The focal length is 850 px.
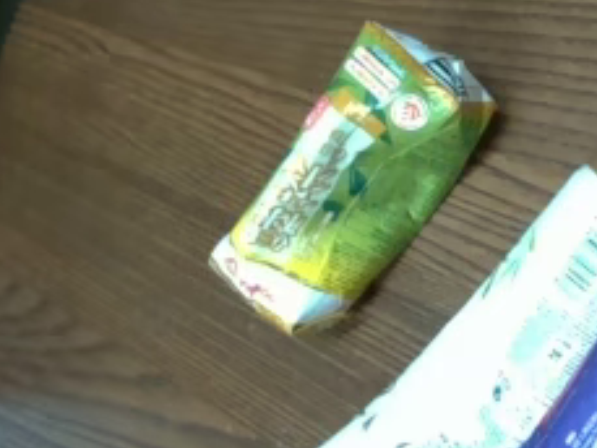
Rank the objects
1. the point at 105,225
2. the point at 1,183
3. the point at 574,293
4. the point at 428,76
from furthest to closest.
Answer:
the point at 1,183, the point at 105,225, the point at 428,76, the point at 574,293

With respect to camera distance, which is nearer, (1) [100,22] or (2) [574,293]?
(2) [574,293]

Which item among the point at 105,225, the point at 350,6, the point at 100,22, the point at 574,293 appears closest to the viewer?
the point at 574,293

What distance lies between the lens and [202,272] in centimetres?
45.9

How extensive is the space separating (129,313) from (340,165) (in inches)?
7.57

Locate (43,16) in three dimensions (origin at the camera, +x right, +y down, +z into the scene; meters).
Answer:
(-0.161, -0.135, 0.586)

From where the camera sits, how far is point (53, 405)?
1.689 feet

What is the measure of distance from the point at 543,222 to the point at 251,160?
189 millimetres

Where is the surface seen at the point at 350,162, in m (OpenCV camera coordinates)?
(0.022, -0.025, 0.347)

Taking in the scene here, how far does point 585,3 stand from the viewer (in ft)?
1.13

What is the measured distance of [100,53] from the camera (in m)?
0.54

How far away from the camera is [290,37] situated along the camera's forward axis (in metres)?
0.45

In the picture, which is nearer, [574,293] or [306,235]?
[574,293]

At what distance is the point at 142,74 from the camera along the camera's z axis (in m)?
0.52

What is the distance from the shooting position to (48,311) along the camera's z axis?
0.53 m

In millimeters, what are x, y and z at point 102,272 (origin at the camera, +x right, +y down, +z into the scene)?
(-107, 27, 508)

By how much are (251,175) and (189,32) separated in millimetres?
103

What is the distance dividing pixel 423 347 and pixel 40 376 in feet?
0.85

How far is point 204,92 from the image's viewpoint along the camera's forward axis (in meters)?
0.48

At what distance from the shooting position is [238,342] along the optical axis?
43.5 centimetres

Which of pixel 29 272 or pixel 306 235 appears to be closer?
pixel 306 235

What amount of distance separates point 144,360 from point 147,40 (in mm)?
186

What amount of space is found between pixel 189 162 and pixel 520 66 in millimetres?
198
